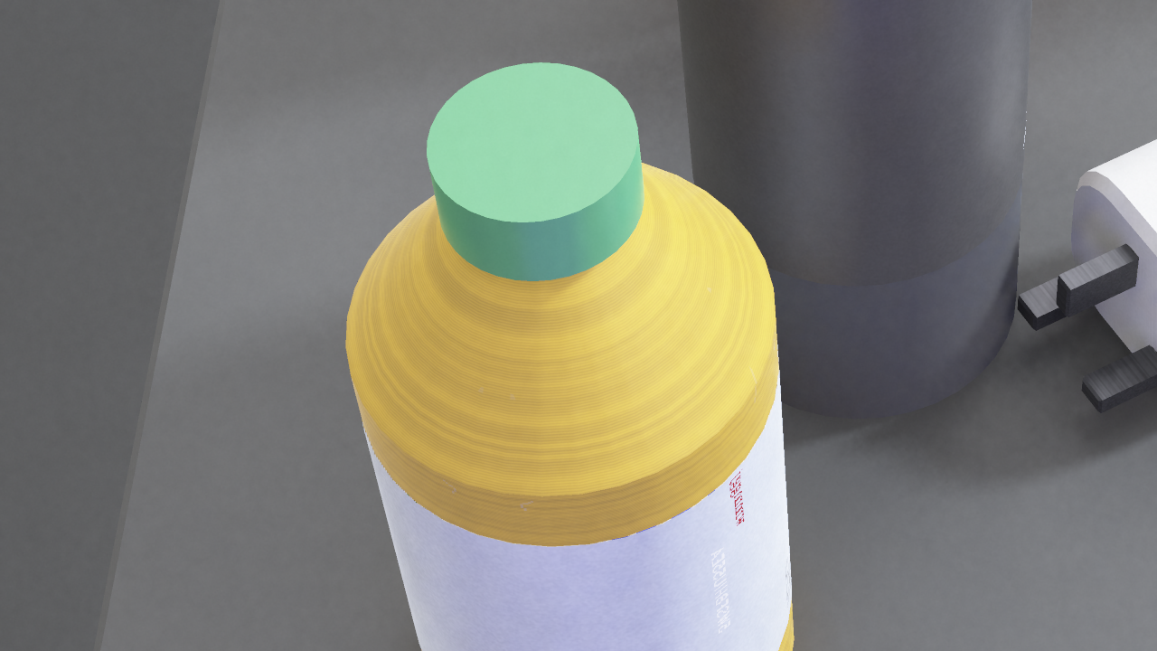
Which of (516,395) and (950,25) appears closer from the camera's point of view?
(516,395)

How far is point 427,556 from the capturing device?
43.9cm

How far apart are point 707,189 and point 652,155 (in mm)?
72

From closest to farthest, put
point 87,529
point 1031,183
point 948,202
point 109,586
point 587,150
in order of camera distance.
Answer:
1. point 587,150
2. point 948,202
3. point 109,586
4. point 1031,183
5. point 87,529

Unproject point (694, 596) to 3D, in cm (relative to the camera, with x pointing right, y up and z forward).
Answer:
(1.8, -4.2, 44.0)

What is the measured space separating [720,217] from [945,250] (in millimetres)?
75

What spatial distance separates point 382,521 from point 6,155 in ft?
4.349

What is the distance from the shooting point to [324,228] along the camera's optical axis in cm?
56.6

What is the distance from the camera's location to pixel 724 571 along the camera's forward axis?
1.447ft

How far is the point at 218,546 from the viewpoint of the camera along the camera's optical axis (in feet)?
1.710

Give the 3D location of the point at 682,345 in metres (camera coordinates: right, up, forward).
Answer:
(0.015, -0.003, 0.409)

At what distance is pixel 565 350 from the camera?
15.86 inches

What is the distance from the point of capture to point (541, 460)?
40.7 centimetres

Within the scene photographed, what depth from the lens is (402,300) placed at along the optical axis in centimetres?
41.6

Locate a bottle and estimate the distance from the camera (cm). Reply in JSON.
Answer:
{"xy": [573, 388], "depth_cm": 40.4}

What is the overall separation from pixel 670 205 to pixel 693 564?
0.188 ft

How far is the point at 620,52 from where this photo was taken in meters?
0.589

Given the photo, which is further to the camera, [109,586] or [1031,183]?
[1031,183]
